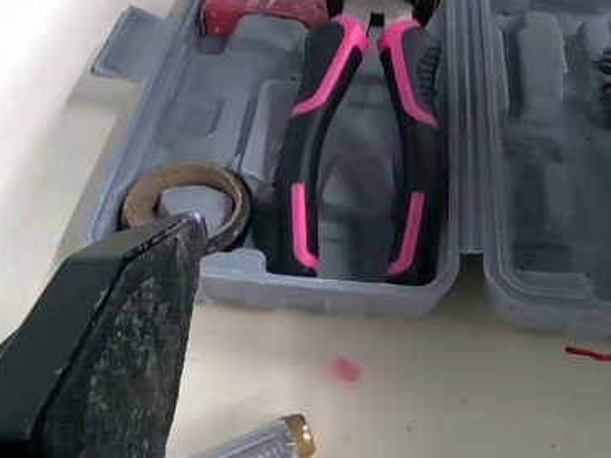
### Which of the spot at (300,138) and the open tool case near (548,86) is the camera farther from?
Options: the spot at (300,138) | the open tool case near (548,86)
the open tool case near (548,86)

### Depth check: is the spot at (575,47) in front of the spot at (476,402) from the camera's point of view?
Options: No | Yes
No

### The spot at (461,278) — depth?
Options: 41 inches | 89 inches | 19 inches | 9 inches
9 inches

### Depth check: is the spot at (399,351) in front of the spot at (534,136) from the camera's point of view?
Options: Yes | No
Yes

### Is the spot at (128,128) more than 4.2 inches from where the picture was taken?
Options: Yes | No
Yes

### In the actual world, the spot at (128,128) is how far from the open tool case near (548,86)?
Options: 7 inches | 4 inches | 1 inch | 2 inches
7 inches

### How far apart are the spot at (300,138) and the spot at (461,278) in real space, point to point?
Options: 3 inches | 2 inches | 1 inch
3 inches

